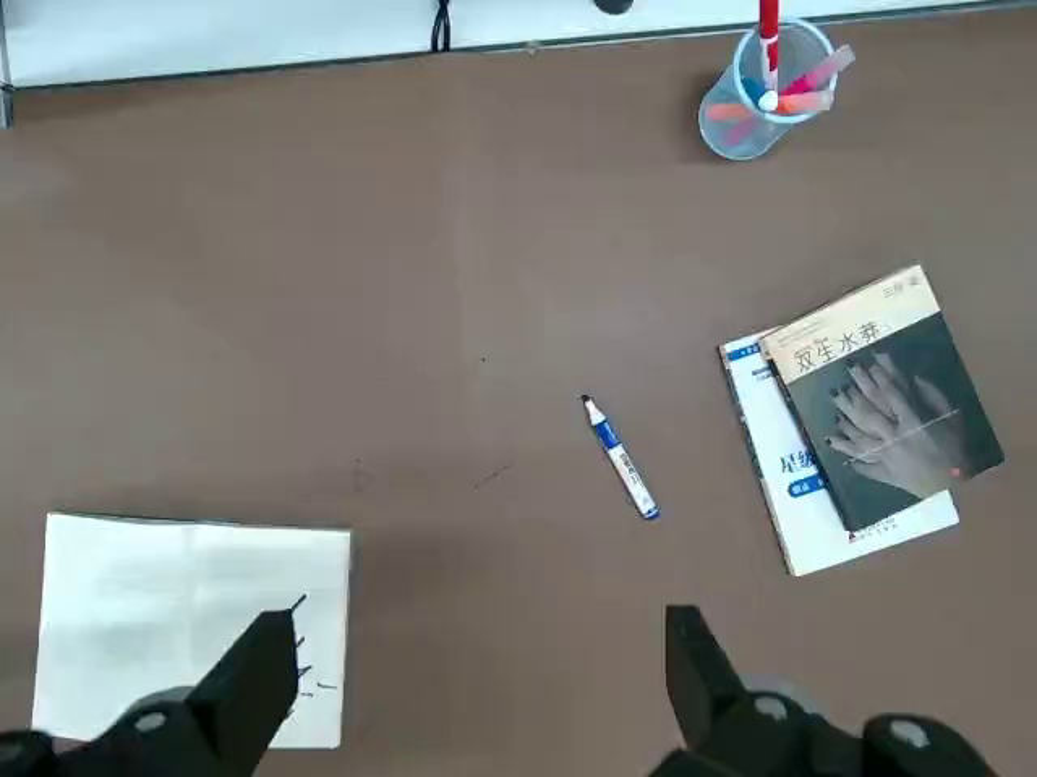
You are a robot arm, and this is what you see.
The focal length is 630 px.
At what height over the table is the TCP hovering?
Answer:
The tips are 0.460 meters up.
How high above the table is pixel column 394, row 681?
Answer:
Its height is 0.000 meters.
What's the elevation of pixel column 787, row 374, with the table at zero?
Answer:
It's 0.025 meters up.
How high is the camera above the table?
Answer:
It's 0.616 meters up.
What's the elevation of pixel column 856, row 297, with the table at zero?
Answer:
Its height is 0.029 meters.
